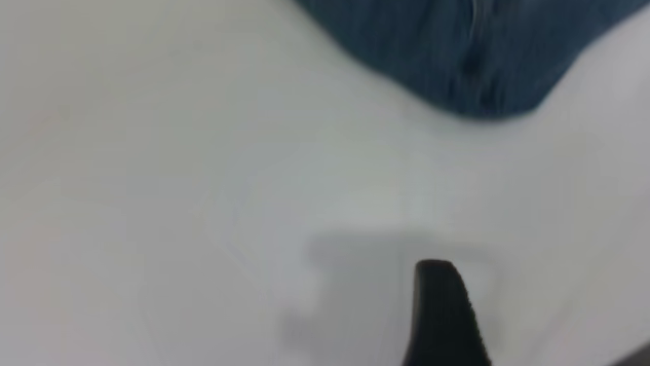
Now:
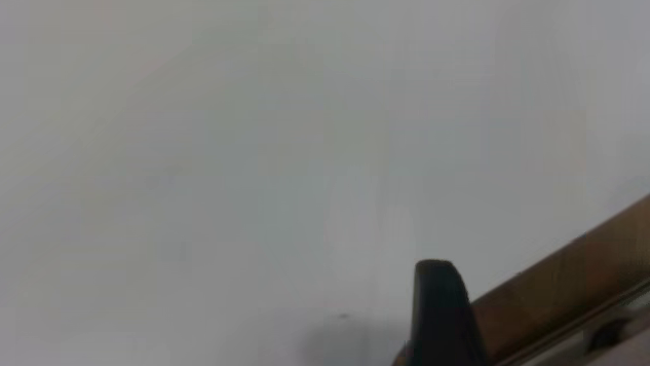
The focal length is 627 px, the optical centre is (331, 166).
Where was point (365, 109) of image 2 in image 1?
[355, 291]
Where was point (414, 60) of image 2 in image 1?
[400, 243]
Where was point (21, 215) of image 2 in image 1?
out of view
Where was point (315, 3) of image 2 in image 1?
[308, 186]
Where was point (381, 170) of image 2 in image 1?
[370, 350]
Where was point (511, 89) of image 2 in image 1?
[490, 273]
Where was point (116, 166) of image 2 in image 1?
[126, 346]
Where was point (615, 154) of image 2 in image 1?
[584, 338]
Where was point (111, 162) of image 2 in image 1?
[121, 343]
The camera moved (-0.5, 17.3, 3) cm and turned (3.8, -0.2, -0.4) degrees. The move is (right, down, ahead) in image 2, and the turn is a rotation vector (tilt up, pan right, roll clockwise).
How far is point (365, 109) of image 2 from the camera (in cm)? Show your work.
Match in image 1: (355, 291)
Lens distortion: small
Corrected for the turn = (355, 291) rotated by (-3.8, 0.2, 0.4) degrees = (357, 335)
Parallax in y = 335 - 109 = 226 px
Pixels from centre = 335 - 166 = 169 px
Depth = (focal length · move down - pixels from centre · move ahead) / parallax = (627 · 17.3 - 169 · 3) / 226 = (10847.1 - 507) / 226 = 10340.1 / 226 = 45.8 cm
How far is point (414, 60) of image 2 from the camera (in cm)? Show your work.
Match in image 1: (400, 243)
Lens distortion: small
Corrected for the turn = (400, 243) rotated by (-3.8, 0.2, 0.4) degrees = (402, 286)
Parallax in y = 286 - 60 = 226 px
Pixels from centre = 286 - 166 = 120 px
Depth = (focal length · move down - pixels from centre · move ahead) / parallax = (627 · 17.3 - 120 · 3) / 226 = (10847.1 - 360) / 226 = 10487.1 / 226 = 46.4 cm
